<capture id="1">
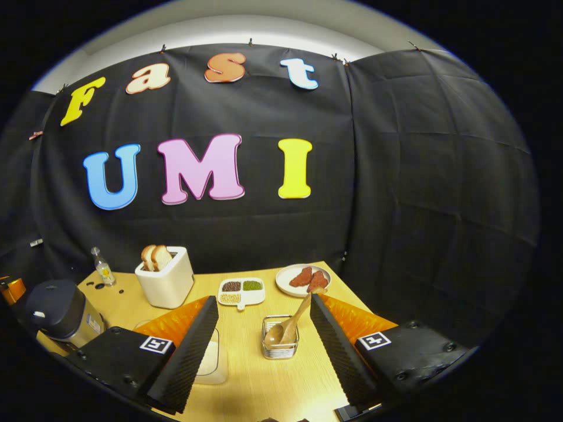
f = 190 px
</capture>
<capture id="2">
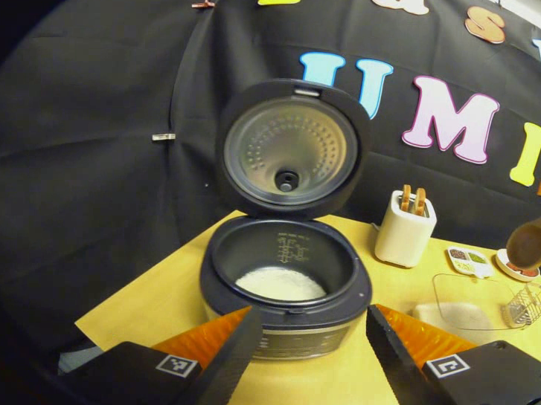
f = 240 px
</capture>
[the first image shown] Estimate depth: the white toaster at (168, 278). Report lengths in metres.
Looks like 0.435 metres.
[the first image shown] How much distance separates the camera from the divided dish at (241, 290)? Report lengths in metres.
Around 0.581 metres.
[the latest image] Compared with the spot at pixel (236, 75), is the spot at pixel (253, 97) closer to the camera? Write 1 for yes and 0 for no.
1
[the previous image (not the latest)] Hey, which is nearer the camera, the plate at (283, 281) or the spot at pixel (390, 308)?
That's the plate at (283, 281).
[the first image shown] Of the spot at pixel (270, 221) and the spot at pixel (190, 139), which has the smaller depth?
The spot at pixel (190, 139), by the look of it.
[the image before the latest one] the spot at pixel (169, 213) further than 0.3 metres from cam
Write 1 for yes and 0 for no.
1
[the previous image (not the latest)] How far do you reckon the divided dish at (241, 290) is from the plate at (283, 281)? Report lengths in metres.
I'd say 0.161 metres.
